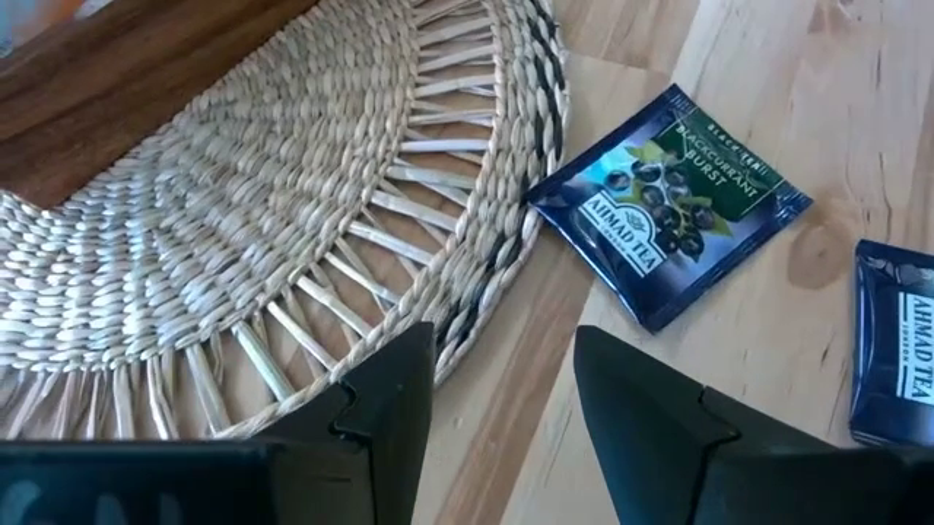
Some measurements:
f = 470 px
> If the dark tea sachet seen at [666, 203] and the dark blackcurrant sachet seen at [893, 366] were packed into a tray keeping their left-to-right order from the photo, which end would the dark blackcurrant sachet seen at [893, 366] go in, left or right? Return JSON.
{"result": "right"}
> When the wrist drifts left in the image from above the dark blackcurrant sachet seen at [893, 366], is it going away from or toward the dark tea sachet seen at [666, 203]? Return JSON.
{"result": "toward"}
